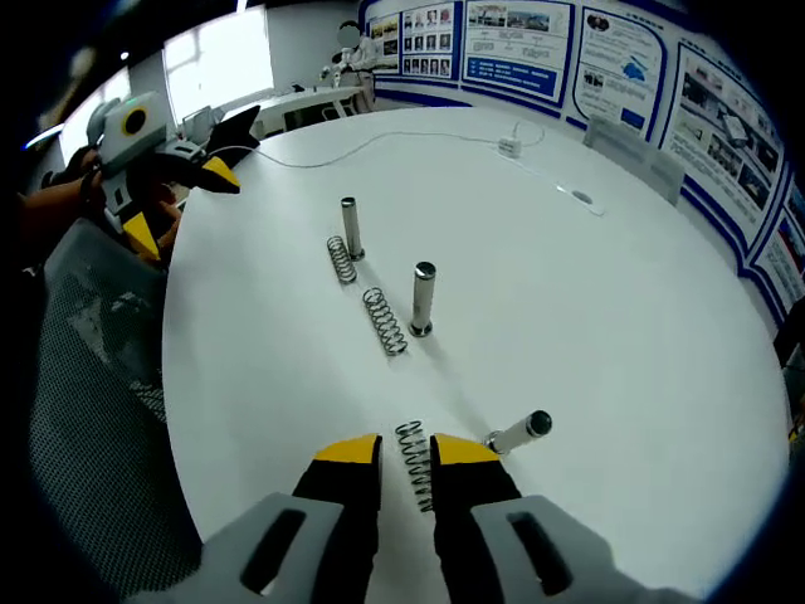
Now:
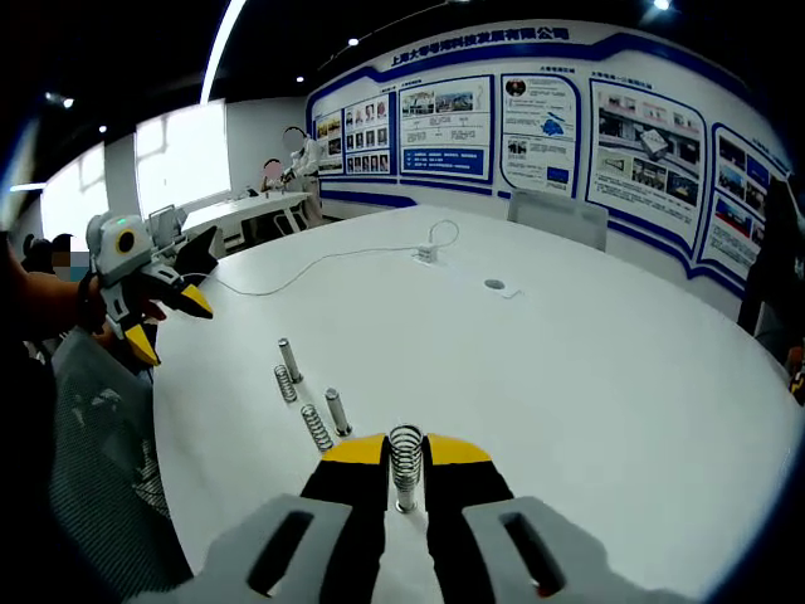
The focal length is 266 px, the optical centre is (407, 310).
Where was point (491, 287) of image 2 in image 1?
[578, 198]
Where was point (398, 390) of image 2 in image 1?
[490, 286]
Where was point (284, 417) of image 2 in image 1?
[336, 306]
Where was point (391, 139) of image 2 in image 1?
[455, 45]
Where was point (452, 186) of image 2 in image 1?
[518, 101]
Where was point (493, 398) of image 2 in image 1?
[594, 319]
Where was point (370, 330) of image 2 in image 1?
[450, 210]
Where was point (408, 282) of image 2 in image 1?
[489, 171]
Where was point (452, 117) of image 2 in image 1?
[524, 34]
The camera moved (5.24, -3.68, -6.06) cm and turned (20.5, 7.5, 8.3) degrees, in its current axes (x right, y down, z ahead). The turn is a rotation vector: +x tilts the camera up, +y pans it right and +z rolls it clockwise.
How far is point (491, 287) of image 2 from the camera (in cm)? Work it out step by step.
In image 1: (578, 198)
Lens distortion: too large to triangulate
Estimated depth ≈ 47.9 cm
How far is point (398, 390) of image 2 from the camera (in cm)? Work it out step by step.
In image 1: (490, 286)
Lens distortion: small
Without the rotation = (490, 286) rotated by (-20.5, -7.5, -8.3) degrees = (457, 373)
Parallax in x = 457 - 398 = 59 px
Pixels from centre = 457 - 407 = 50 px
Depth = (focal length * move right - pixels from centre * move ahead) / parallax = (266 * 5.24 - 50 * (-6.06)) / 59 = (1393.84 - (-303)) / 59 = 1696.84 / 59 = 28.8 cm
